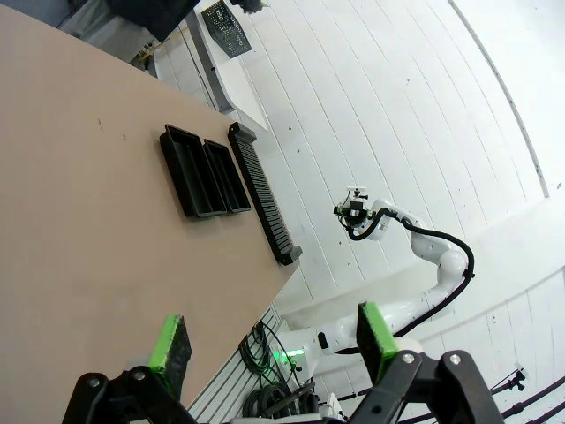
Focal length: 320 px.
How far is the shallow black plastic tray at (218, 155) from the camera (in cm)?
81.1
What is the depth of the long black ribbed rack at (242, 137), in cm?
101.1
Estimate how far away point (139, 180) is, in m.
0.467
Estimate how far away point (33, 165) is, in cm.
27.4
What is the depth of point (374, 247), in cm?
205.1
